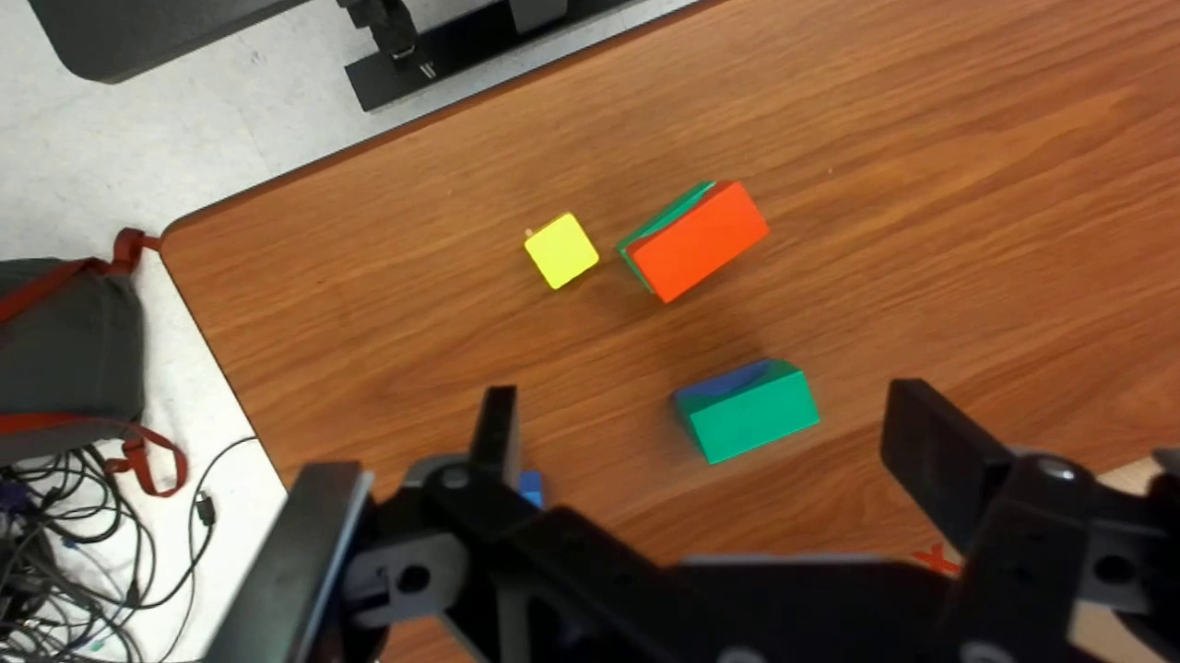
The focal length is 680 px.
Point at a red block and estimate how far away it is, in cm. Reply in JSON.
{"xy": [700, 241], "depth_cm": 32.4}
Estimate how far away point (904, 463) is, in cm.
15.2
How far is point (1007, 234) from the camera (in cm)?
38.2
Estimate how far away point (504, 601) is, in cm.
9.6
